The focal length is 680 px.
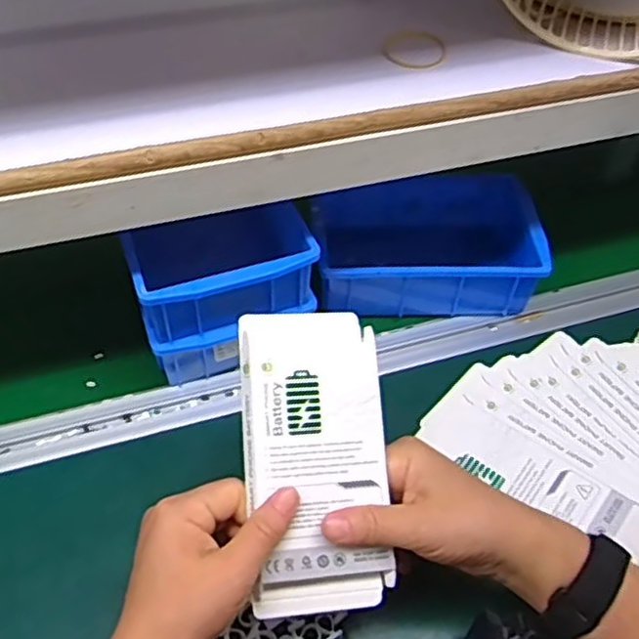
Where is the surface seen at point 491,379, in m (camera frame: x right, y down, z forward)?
(0.138, 0.048, 0.548)

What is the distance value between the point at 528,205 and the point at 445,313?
0.128 metres

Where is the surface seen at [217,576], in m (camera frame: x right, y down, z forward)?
(-0.052, 0.132, 0.351)

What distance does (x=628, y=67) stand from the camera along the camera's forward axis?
471mm

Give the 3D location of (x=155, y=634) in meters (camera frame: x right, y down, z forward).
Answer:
(-0.082, 0.157, 0.341)

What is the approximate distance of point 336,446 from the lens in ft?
1.309

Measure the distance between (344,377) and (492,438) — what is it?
0.169m

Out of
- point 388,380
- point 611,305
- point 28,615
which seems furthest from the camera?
point 611,305

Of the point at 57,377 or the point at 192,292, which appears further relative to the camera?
the point at 57,377

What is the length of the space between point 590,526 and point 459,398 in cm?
13.1

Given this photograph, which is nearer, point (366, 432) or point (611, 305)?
point (366, 432)

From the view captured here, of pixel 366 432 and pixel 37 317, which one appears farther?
pixel 37 317

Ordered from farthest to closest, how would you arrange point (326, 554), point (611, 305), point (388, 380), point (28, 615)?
point (611, 305)
point (388, 380)
point (28, 615)
point (326, 554)

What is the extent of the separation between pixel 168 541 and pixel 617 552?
0.833 ft

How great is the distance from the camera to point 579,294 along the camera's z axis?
0.653 m

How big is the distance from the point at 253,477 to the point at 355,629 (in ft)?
0.444

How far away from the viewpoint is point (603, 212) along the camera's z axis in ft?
3.614

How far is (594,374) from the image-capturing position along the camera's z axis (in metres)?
0.540

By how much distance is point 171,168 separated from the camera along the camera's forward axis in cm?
40.4

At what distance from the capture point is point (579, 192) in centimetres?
111.2

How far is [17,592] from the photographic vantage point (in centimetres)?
45.1

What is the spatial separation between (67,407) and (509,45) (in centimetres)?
43.2

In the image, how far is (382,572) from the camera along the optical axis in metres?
0.398
